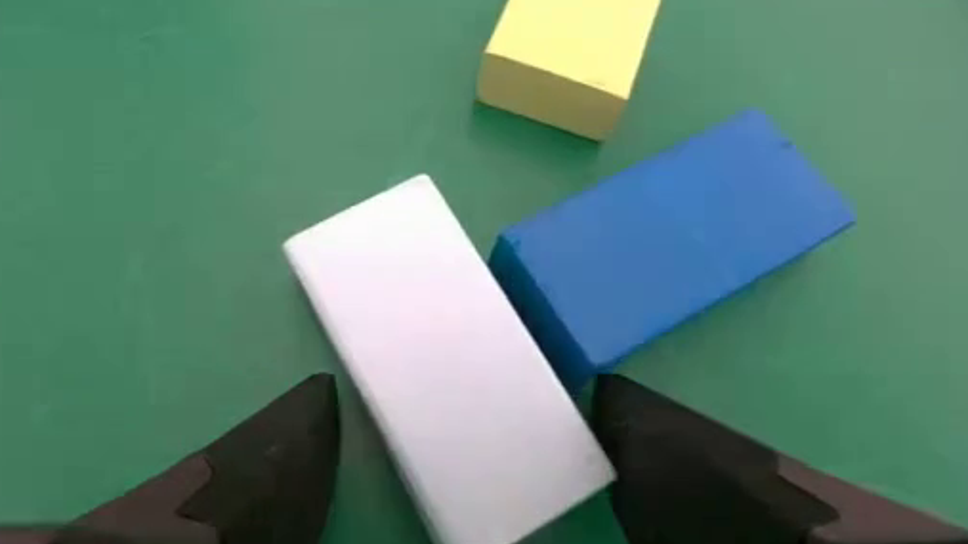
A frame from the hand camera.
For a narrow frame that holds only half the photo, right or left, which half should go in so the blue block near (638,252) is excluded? left
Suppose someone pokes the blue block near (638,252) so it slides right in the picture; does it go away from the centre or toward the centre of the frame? away from the centre
